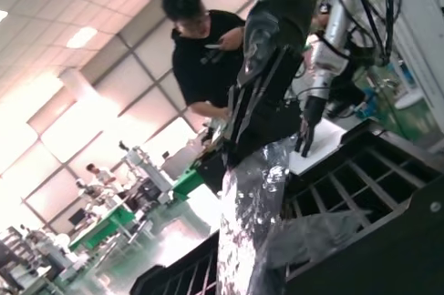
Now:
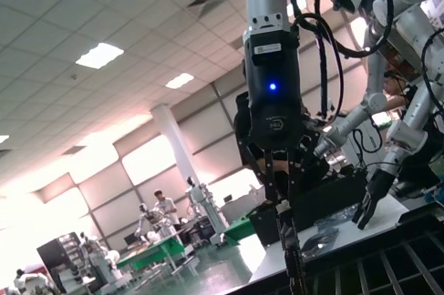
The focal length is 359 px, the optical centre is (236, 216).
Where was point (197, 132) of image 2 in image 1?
[116, 91]
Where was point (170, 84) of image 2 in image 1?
[71, 43]
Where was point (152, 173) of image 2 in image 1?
[79, 145]
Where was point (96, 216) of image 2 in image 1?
[31, 204]
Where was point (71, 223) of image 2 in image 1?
[6, 217]
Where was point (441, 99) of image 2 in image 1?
[355, 14]
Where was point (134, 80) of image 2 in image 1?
[30, 46]
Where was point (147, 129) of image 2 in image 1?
[60, 99]
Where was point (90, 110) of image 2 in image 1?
out of view
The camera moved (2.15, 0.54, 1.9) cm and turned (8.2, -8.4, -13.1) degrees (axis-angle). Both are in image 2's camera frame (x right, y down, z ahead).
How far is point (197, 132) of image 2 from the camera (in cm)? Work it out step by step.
Match in image 1: (116, 91)
Lens distortion: small
Corrected for the turn = (116, 91) rotated by (-8.2, 8.4, 13.1) degrees = (199, 133)
Parallax in x = 199 − 197 = 2 px, too small to triangulate
Depth ≈ 789.1 cm
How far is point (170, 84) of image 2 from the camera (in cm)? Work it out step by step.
Match in image 1: (71, 43)
Lens distortion: small
Corrected for the turn = (71, 43) rotated by (-8.2, 8.4, 13.1) degrees = (171, 85)
Parallax in x = 171 − 170 = 1 px, too small to triangulate
Depth ≈ 721.6 cm
